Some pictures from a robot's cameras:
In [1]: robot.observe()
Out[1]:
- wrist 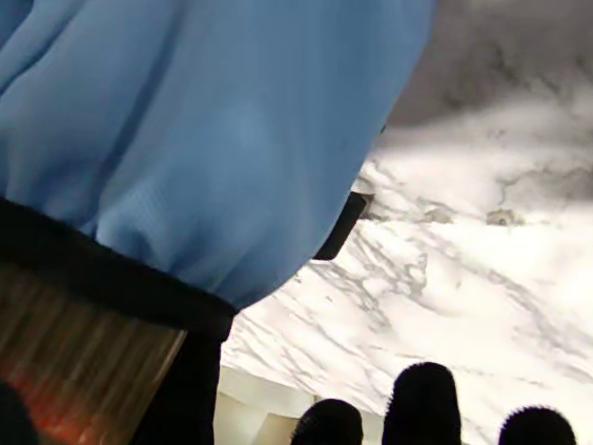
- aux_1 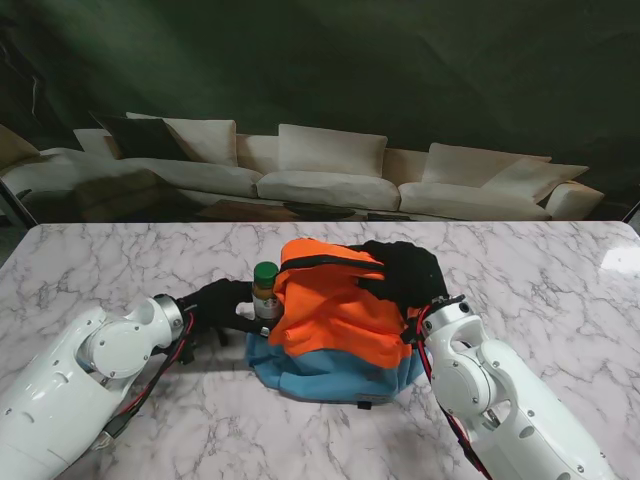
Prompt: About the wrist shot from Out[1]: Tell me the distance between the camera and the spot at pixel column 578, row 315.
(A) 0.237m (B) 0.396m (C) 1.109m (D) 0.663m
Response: A

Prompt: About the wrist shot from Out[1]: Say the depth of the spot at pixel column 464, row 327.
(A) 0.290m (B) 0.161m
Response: A

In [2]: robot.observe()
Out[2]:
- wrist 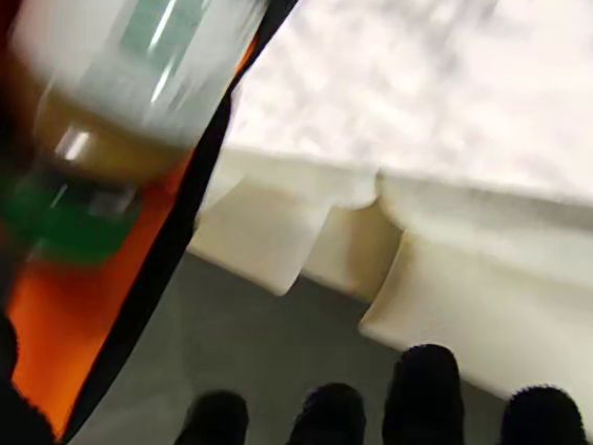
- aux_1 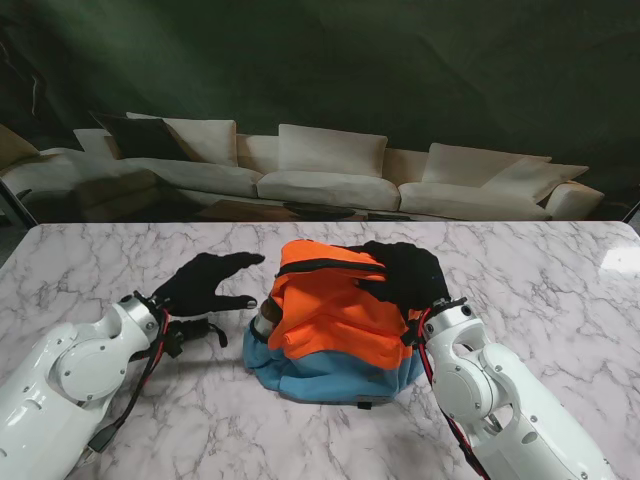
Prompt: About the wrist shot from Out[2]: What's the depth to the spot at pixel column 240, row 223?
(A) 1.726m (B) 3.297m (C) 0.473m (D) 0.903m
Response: D

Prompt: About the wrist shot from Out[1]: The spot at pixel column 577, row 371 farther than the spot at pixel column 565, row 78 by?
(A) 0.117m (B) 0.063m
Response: A

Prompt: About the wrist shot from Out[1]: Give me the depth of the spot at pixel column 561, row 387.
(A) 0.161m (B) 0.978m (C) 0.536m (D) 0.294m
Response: D

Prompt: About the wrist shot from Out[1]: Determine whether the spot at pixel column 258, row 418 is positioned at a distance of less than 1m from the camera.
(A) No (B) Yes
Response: B

